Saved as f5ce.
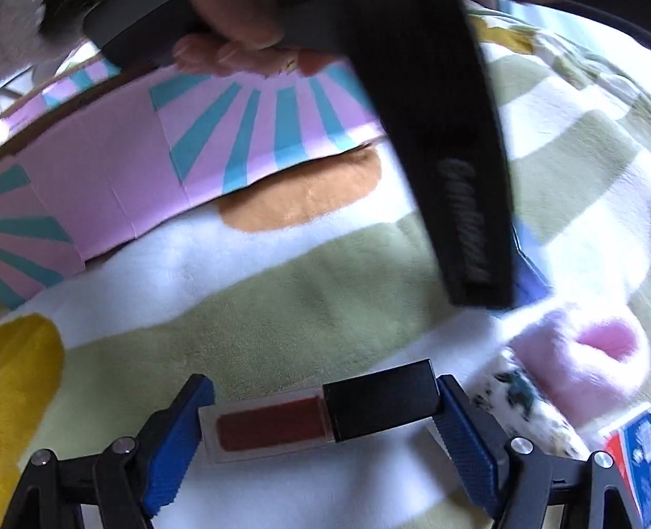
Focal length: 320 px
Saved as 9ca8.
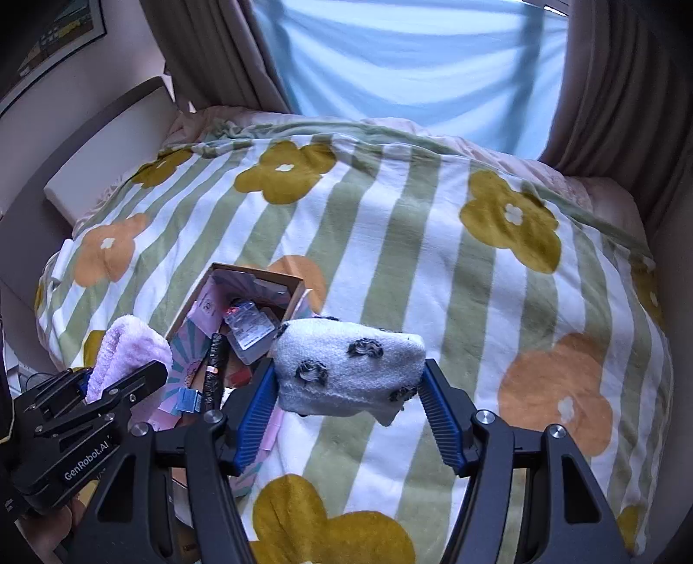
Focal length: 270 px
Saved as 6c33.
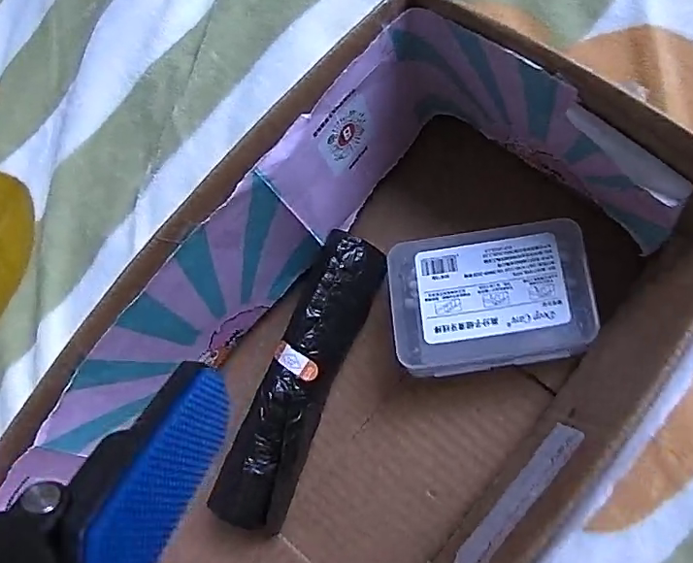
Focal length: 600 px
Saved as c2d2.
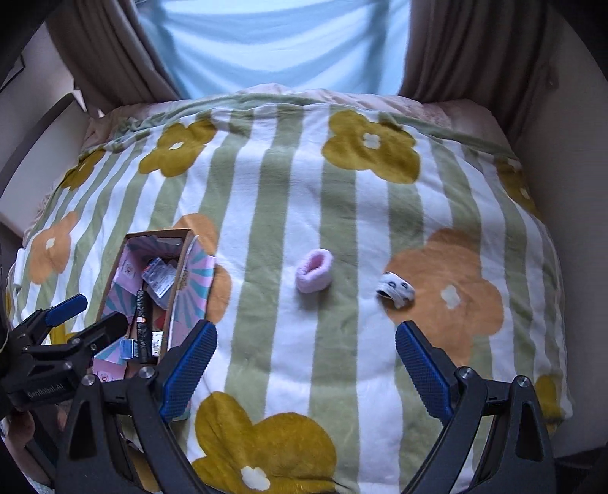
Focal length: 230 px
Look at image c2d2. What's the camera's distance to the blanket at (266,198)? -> 0.483 m
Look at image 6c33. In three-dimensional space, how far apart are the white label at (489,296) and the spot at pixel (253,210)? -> 0.103 m
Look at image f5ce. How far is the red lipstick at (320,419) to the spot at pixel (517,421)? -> 0.071 m
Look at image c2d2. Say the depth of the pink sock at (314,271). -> 0.373 m
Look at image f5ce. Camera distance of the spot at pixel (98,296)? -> 0.149 m
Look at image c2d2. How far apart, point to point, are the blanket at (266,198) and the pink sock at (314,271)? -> 0.210 m
